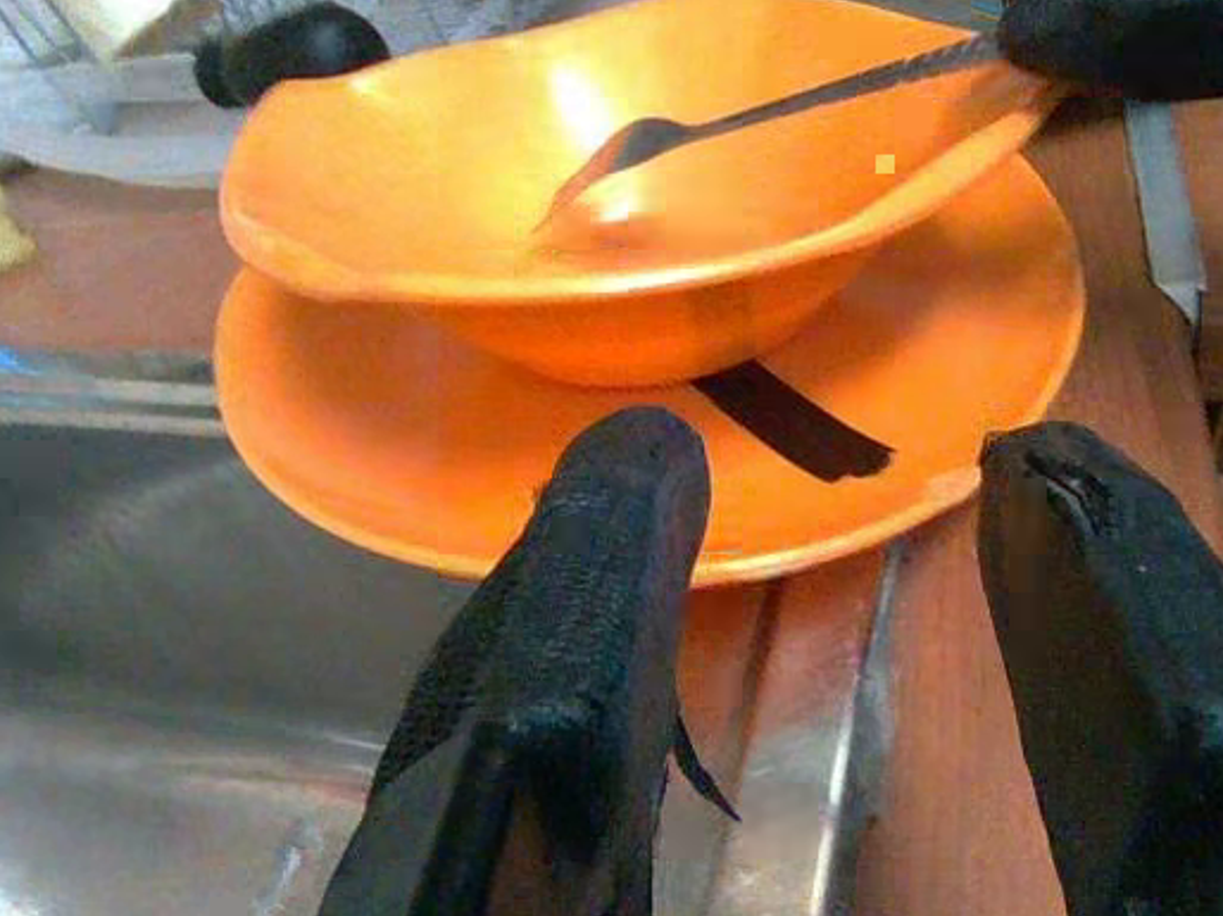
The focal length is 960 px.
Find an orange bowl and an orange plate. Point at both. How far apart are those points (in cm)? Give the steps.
Orange bowl: at (396, 179), depth ≈ 25.1 cm
Orange plate: at (400, 436), depth ≈ 21.0 cm
Gap in the image plane ≈ 6.6 cm
Depth gap = 25.1 − 21.0 = 4.1 cm
Distance = √(gap in the image plane² + depth gap²) = √(6.6² + 4.1²) = 7.8 cm
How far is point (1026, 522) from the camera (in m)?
0.086
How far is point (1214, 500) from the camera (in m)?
0.200
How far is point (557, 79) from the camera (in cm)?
28.6
